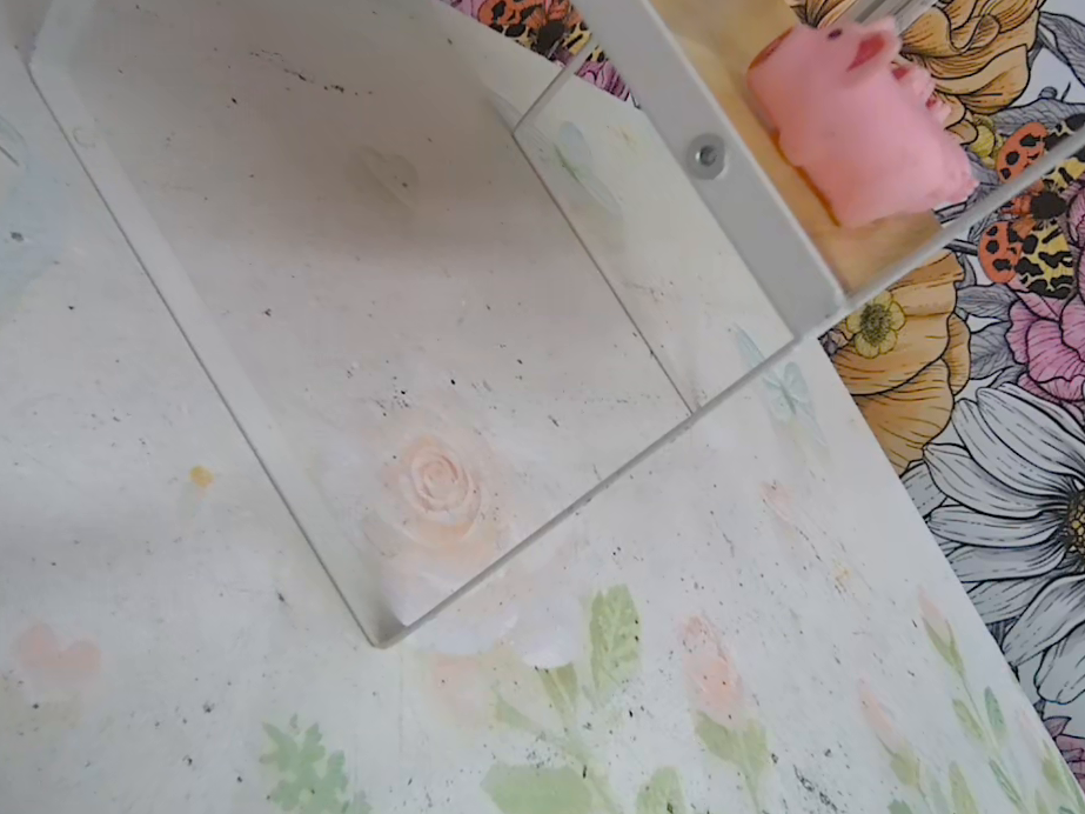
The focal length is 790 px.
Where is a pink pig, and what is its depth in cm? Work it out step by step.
Location: (854, 111)
Endpoints: (793, 27), (926, 211)
Span in pixels = √((926 − 793)² + (211 − 27)²) = 227 px
Physical span ≈ 4.8 cm
Distance = focal length × physical span / span in pixels = 790 × 4.8 / 227 = 16.7 cm
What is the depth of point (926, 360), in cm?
79.4
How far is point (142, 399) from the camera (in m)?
0.22
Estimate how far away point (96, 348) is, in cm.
21.8
